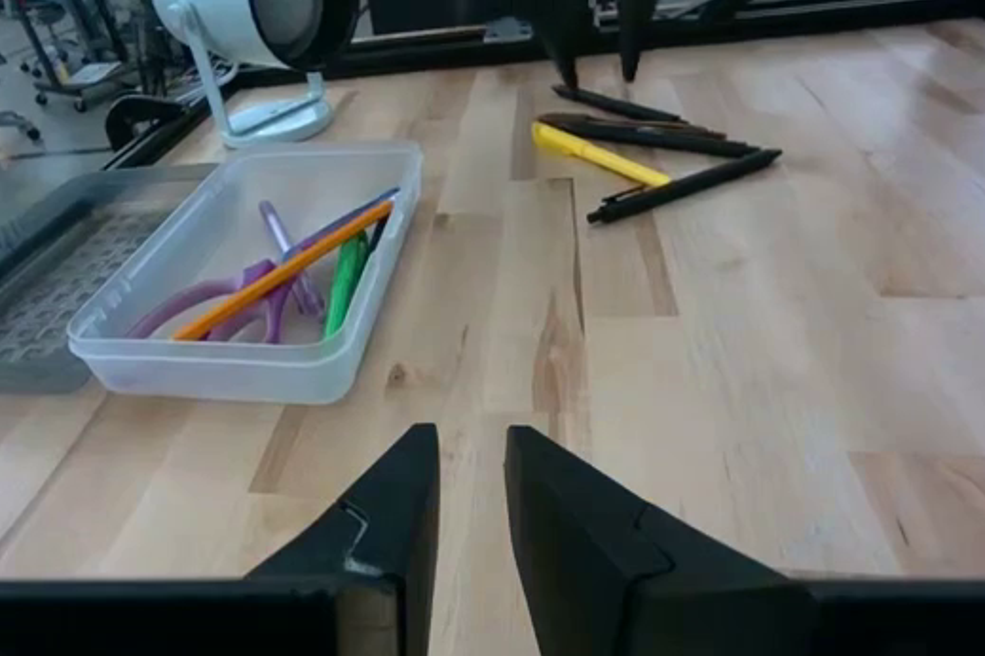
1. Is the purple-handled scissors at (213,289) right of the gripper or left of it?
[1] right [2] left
[2] left
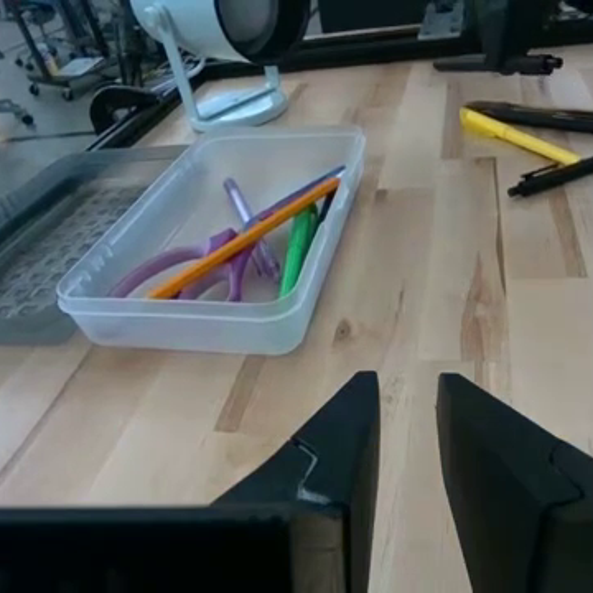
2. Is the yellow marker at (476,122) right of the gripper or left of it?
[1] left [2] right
[2] right
